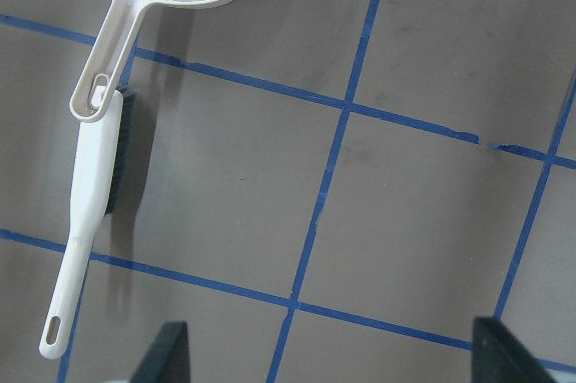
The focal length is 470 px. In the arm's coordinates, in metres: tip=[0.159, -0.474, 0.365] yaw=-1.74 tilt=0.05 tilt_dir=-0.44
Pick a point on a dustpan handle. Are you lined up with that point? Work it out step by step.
Dustpan handle: at (112, 47)
Where the gripper would land: (301, 191)
Error right in the image ~ -0.176 m
Error up in the image ~ 0.151 m
Image right, in the arm's axes = (cos(yaw), sin(yaw)) = (cos(-1.74), sin(-1.74)) = (-0.168, -0.986)
Image up, in the arm's axes = (-sin(yaw), cos(yaw)) = (0.986, -0.168)
Move = error right * image right + error up * image up = -0.176 * (-0.168, -0.986) + 0.151 * (0.986, -0.168) = (0.178, 0.148) m
Goal = tip + move = (0.159, -0.474) + (0.178, 0.148) = (0.337, -0.326) m
Distance to move = sqrt(0.178**2 + 0.148**2) = 0.231 m
Lined up (within 0.02 m)? 0.231 >= 0.02, so no
